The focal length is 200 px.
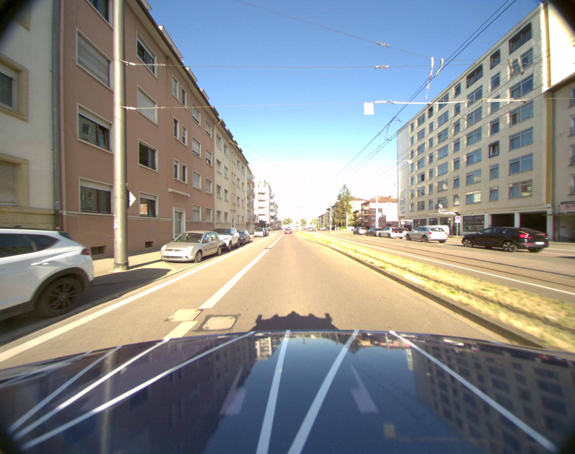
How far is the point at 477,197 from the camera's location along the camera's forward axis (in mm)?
28270

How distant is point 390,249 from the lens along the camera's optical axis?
14.7 metres

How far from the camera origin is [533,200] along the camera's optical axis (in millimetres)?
21386

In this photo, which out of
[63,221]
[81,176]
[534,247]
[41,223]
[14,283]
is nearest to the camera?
[14,283]

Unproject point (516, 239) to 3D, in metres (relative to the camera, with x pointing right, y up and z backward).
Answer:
(13.72, -0.58, -12.13)

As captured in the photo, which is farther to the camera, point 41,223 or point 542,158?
point 542,158

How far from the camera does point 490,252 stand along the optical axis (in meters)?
13.8

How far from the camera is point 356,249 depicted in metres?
14.7

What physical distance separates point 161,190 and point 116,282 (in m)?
9.25

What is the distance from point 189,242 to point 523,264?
628 inches

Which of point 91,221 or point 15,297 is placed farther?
point 91,221

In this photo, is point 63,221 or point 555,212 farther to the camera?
point 555,212

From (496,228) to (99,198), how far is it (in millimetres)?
40460

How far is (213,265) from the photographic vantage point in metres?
9.66

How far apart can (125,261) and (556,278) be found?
14628 millimetres

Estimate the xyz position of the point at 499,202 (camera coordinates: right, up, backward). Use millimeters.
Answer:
(25956, 3289, -24840)

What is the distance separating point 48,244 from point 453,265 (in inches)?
509

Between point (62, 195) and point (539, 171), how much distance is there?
1467 inches

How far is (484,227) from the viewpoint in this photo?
27.2 meters

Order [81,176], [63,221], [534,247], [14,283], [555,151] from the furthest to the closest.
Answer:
[555,151] → [534,247] → [81,176] → [63,221] → [14,283]

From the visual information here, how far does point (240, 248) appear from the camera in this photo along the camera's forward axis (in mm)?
17272

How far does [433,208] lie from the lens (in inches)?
1435

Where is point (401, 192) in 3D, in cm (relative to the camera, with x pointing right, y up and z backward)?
(2663, 874, -4766)
